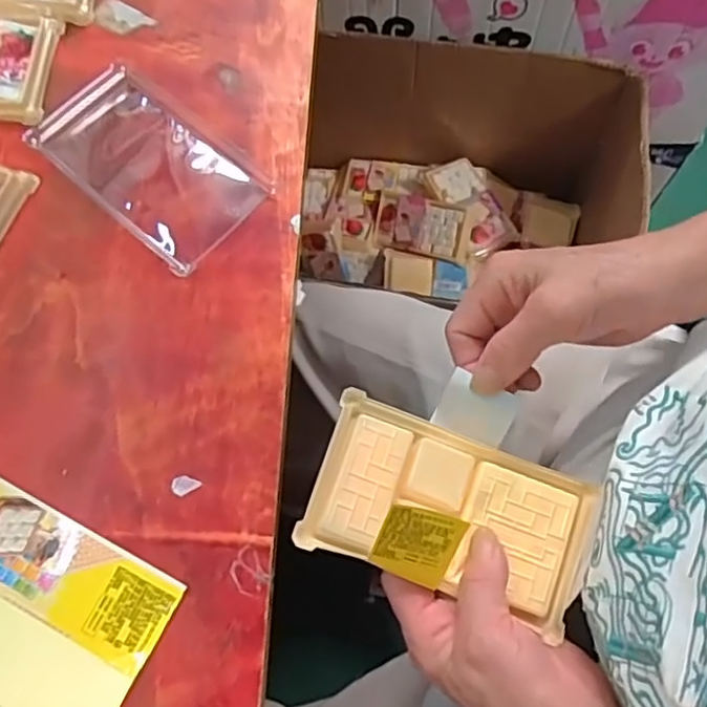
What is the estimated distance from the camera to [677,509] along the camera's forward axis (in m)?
0.26

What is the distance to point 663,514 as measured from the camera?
269mm

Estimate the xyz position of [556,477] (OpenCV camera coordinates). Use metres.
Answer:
(0.104, 0.064, 0.339)

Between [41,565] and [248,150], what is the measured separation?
0.26 meters

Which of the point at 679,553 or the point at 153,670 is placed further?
the point at 153,670

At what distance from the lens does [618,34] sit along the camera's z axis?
0.70m

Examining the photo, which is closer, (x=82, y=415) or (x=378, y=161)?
(x=82, y=415)

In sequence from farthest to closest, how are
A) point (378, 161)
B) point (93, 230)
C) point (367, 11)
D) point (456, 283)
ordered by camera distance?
1. point (378, 161)
2. point (456, 283)
3. point (367, 11)
4. point (93, 230)

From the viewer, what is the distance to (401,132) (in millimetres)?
871

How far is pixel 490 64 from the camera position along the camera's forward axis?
729 mm

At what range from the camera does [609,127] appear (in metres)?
0.83

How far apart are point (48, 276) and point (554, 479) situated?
0.30 m

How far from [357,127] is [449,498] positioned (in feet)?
2.17

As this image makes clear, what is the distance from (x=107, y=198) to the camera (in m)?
0.39

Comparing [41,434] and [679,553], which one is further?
[41,434]

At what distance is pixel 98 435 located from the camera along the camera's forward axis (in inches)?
13.64

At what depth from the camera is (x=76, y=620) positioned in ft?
1.03

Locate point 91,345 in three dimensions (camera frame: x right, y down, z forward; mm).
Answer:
(-144, -4, 363)

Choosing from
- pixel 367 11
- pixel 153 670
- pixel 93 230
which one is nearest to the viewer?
pixel 153 670

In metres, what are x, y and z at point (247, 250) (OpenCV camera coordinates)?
(-0.062, -0.060, 0.383)

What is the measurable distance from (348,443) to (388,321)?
23.2 cm

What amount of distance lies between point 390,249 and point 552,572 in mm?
590

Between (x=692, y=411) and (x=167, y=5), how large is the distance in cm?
40.4
